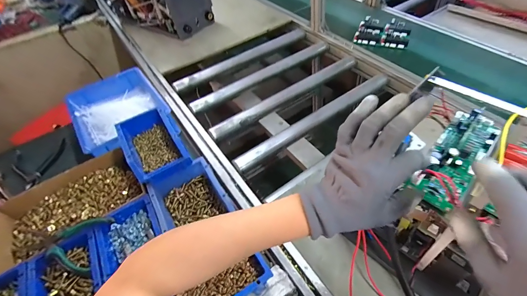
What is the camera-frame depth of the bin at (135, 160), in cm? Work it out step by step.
Edges: (138, 115), (164, 177)
Physical size across the view ≈ 14.2 cm
Size in pixels = √((164 − 138)² + (177 − 115)²) = 67 px
Focal length ≈ 270 px
Distance from the camera = focal length × physical size / size in pixels = 270 × 14.2 / 67 = 57.2 cm
